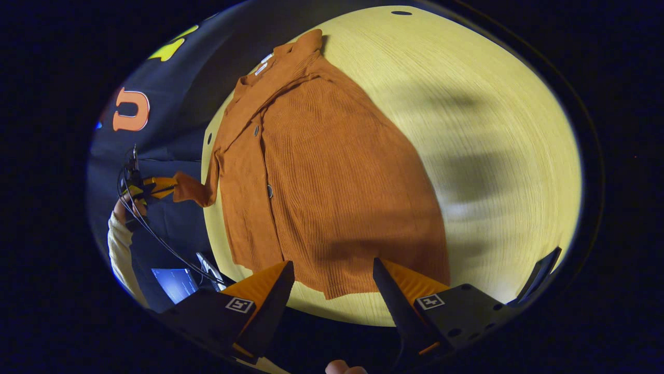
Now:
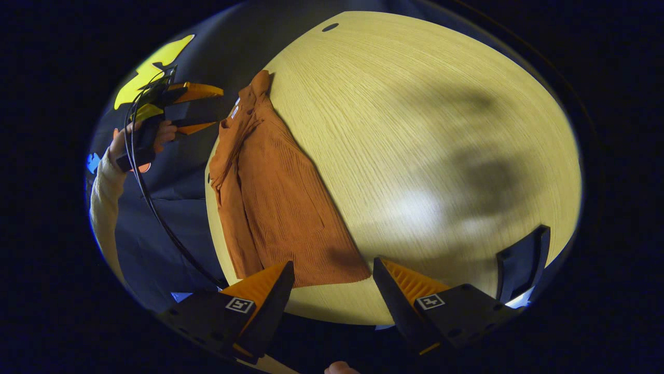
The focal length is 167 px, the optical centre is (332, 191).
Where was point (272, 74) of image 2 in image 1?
[325, 35]
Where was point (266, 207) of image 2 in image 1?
[312, 187]
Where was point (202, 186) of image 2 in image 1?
[199, 148]
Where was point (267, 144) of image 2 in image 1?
[325, 105]
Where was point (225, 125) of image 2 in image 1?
[245, 82]
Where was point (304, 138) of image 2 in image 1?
[394, 111]
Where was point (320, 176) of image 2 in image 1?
[419, 163]
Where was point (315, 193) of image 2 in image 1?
[413, 184]
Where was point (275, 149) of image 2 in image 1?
[341, 113]
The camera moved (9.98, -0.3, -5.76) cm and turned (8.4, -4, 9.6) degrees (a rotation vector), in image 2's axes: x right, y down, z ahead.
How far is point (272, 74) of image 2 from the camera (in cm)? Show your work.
Same point in image 1: (325, 35)
Lens distortion: too large to triangulate
Depth by eye ≈ 33.8 cm
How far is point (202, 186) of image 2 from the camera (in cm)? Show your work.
Same point in image 1: (199, 148)
Lens distortion: too large to triangulate
Depth by eye ≈ 85.5 cm
